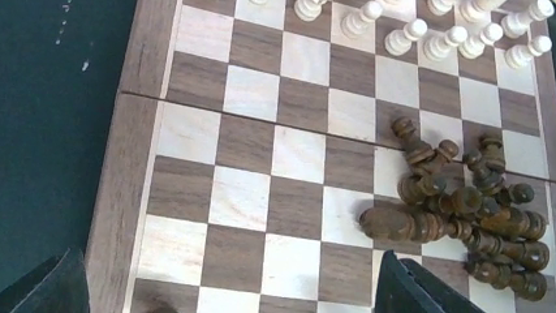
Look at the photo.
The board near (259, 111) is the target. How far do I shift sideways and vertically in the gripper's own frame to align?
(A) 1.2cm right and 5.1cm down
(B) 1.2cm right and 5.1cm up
A

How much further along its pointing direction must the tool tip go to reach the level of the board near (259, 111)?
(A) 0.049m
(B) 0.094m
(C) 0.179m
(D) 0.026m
C

